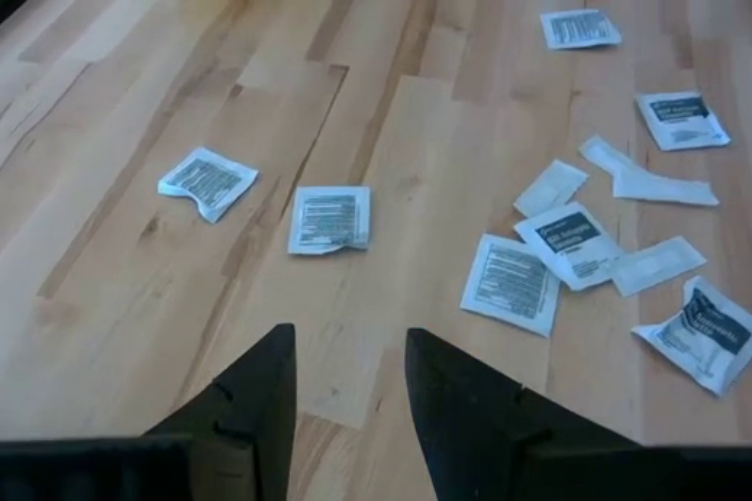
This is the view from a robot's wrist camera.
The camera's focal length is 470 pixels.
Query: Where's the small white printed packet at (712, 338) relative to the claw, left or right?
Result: right
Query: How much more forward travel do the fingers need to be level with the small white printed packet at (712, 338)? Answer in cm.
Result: 12.6
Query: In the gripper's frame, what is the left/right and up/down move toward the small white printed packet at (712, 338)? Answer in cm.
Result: right: 20.5, down: 6.7
